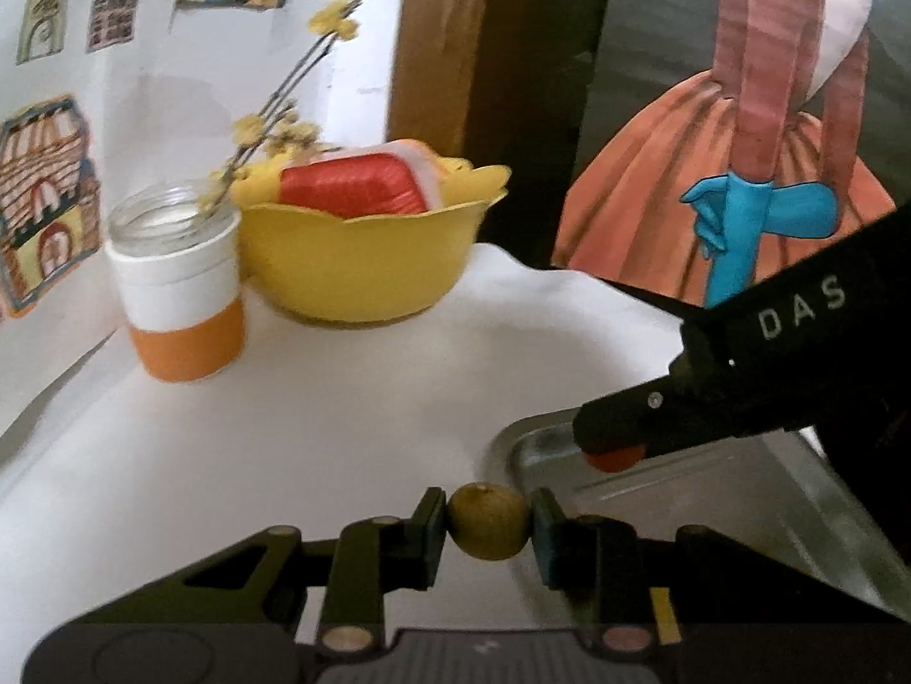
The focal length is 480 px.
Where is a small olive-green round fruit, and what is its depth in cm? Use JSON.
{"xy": [488, 529], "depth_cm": 13.7}
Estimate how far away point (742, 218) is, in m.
0.575
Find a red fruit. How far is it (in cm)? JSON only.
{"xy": [614, 457], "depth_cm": 16.8}
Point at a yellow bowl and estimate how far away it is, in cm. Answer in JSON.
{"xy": [361, 260], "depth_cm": 26.4}
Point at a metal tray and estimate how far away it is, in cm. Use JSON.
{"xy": [709, 486], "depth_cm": 24.3}
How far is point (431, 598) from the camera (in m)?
0.180
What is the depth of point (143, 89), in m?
0.186
